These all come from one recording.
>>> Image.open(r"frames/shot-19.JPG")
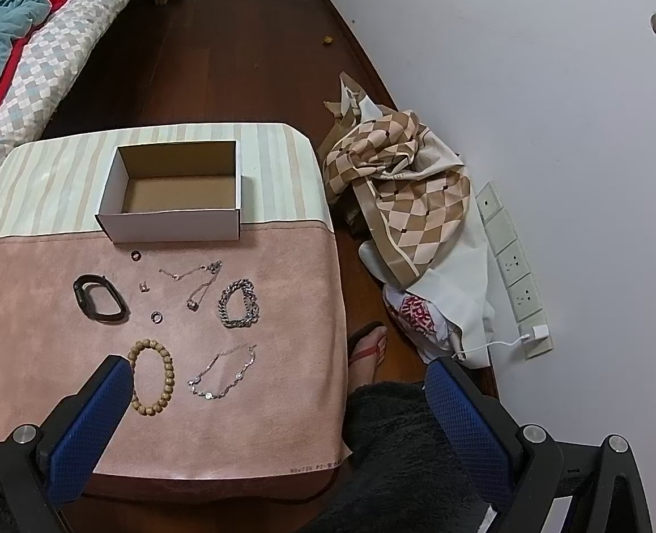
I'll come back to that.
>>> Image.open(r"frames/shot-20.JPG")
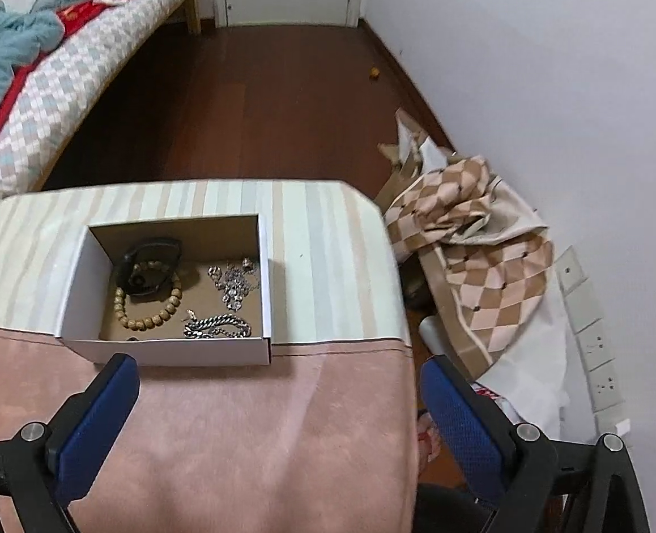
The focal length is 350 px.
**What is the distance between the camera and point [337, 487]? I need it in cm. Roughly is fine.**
Estimated at 26 cm.

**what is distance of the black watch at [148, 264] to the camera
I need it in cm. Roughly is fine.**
Somewhere near 34 cm.

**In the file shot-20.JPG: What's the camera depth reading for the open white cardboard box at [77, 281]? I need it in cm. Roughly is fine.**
Roughly 26 cm.

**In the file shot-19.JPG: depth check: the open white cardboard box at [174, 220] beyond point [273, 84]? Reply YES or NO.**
NO

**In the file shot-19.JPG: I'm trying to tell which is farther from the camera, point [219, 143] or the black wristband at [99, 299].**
Point [219, 143], I'd say.

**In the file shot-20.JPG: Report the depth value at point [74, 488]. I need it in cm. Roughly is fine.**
Estimated at 6 cm.

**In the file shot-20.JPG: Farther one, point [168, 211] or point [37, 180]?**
Point [37, 180].

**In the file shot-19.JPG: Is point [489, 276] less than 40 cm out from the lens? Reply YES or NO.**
NO

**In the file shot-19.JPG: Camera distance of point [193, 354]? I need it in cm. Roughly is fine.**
Around 38 cm.

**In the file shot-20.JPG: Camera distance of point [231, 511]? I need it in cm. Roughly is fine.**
Close to 23 cm.

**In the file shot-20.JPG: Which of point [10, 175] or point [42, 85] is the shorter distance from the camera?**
Point [10, 175], it seems.

